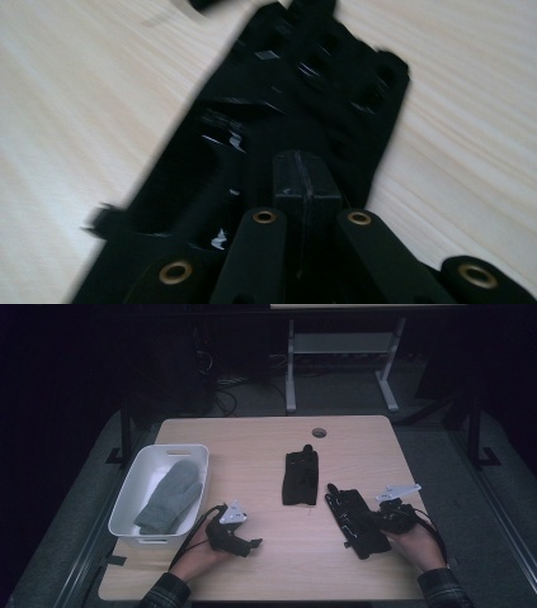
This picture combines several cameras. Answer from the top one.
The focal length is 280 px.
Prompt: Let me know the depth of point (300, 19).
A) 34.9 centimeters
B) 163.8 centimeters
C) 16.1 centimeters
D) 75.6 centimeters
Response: C

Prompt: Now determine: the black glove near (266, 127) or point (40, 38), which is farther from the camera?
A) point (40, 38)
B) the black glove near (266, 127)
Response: A

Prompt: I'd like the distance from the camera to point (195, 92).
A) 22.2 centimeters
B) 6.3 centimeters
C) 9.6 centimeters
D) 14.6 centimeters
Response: D

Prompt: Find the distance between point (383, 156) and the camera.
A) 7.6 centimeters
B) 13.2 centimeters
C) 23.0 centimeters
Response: B

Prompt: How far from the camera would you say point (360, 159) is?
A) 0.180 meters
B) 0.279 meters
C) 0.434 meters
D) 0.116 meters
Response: D

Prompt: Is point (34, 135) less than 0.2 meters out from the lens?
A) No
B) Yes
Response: B

